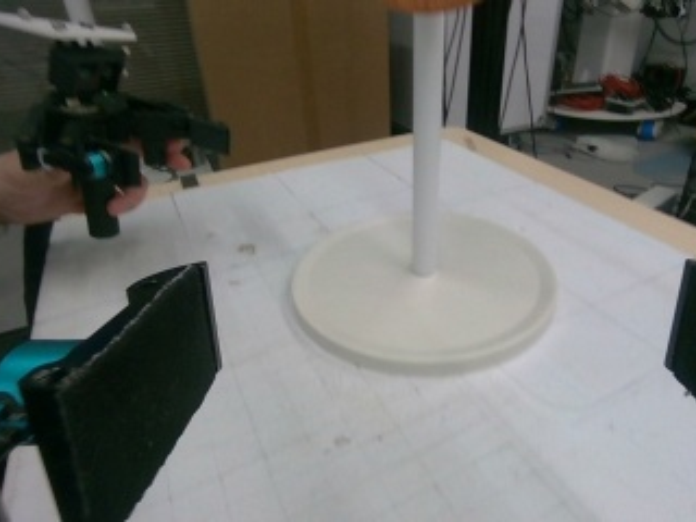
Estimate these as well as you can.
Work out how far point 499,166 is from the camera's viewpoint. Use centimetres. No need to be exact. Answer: 58 cm
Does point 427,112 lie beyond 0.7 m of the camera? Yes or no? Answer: No
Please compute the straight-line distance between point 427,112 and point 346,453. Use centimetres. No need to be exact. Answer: 21 cm
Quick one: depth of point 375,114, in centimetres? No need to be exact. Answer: 200 cm
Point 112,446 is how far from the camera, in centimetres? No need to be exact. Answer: 6 cm
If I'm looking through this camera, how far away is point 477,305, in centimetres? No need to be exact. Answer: 33 cm
